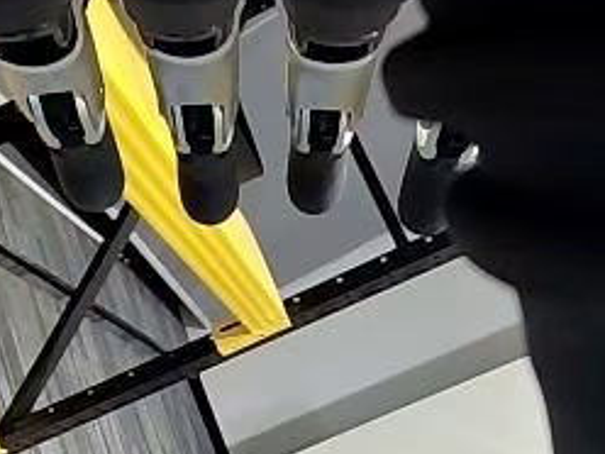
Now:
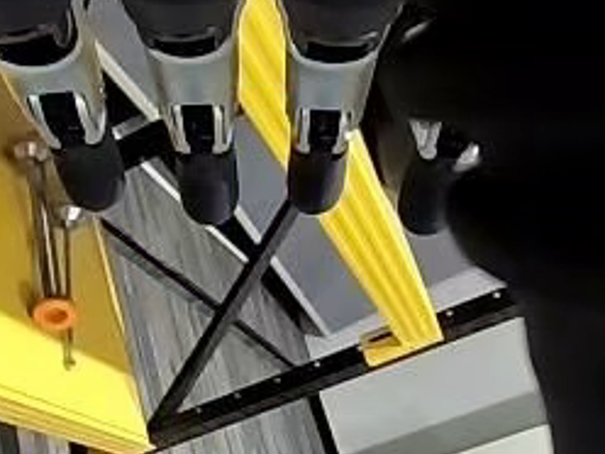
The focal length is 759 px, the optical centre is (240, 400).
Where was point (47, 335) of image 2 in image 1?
out of view
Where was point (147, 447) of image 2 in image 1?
out of view
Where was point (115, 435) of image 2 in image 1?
out of view
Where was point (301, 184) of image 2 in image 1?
on the gripper
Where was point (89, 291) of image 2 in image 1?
out of view
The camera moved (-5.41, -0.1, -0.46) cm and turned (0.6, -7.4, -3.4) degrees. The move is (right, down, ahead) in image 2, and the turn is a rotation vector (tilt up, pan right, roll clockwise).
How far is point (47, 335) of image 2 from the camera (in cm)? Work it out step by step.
In image 1: out of view, so can't triangulate
Estimated depth ≈ 73.6 cm
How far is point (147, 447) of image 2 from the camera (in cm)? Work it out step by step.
In image 1: out of view, so can't triangulate
Estimated depth ≈ 84.6 cm
